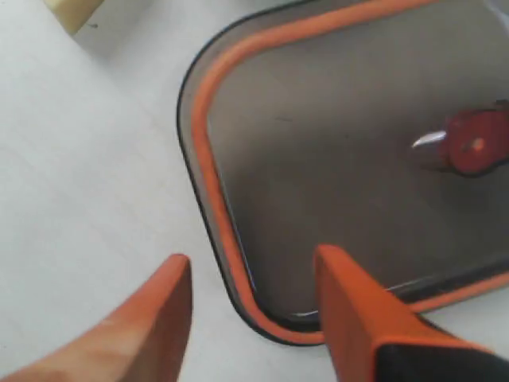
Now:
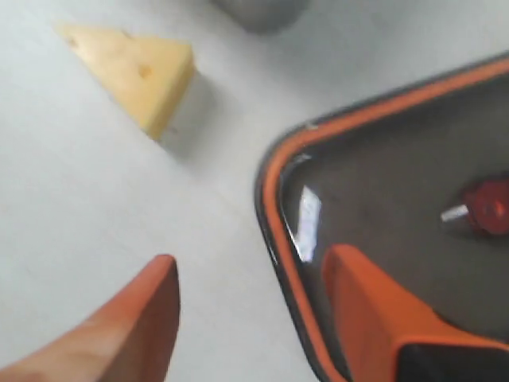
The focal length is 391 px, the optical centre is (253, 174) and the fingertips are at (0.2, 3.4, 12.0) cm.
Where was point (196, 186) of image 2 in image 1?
[115, 93]
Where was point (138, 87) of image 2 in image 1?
out of view
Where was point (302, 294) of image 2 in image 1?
[230, 236]
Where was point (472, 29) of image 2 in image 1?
out of view
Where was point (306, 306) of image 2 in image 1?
[232, 247]
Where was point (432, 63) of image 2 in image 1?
out of view
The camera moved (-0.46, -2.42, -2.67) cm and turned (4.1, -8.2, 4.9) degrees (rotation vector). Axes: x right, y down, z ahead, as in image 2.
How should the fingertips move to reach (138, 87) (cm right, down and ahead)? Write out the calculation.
Same point in image 1: out of view, so can't triangulate
Depth ≈ 19.4 cm
Right of the camera = (x - centre x) · depth / focal length = (138 - 253) · 19.4 / 391 = -5.7 cm
Down from the camera = (y - centre y) · depth / focal length = (87 - 174) · 19.4 / 391 = -4.3 cm
Offset = (right, down, depth) - fingertips = (-5.7, -4.3, 19.4) - (0.2, 3.4, 12.0) = (-5.9, -7.7, 7.4) cm
Between the fingers? no
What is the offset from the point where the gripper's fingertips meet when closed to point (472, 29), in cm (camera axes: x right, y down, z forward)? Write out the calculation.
Same point in image 1: out of view, so can't triangulate
Depth ≈ 24.3 cm
Right of the camera ≈ 13.5 cm
Down from the camera ≈ -8.9 cm
Offset = (right, down, depth) - fingertips = (13.5, -8.9, 24.3) - (0.2, 3.4, 12.0) = (13.3, -12.3, 12.3) cm
Between the fingers? no
